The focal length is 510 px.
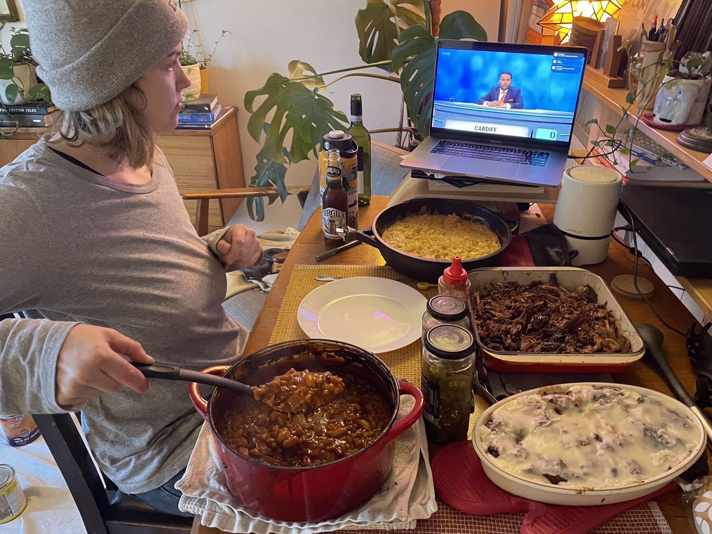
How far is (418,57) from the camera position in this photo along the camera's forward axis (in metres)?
2.04

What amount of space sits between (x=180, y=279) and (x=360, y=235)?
1.40 ft

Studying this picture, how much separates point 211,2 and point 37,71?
83.9 inches

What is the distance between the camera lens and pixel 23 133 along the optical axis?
2.87m

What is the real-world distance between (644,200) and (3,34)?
140 inches

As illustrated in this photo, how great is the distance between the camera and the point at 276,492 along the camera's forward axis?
2.12 feet

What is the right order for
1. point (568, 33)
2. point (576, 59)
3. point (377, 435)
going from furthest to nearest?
point (568, 33) → point (576, 59) → point (377, 435)

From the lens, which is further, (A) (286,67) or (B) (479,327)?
(A) (286,67)

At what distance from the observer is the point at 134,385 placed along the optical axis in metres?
0.74

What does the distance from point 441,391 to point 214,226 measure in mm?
2590

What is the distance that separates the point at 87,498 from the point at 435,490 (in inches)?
33.6

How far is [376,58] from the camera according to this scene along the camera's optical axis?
2625mm

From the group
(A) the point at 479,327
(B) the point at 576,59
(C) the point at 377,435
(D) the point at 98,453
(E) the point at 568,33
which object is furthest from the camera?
(E) the point at 568,33

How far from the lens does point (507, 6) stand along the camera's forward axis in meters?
2.72

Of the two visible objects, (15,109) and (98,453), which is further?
(15,109)

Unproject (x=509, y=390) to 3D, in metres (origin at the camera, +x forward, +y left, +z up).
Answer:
(0.88, -0.26, -0.21)

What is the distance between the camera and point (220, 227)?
124 inches

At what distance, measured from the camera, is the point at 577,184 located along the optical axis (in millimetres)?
1240

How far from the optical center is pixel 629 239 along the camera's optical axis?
1517mm

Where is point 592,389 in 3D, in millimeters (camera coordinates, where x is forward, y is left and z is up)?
(814, -375, -194)

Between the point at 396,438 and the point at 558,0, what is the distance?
76.5 inches

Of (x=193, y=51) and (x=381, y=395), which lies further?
(x=193, y=51)

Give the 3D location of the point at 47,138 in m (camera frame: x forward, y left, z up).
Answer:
(1.04, 0.63, 0.26)
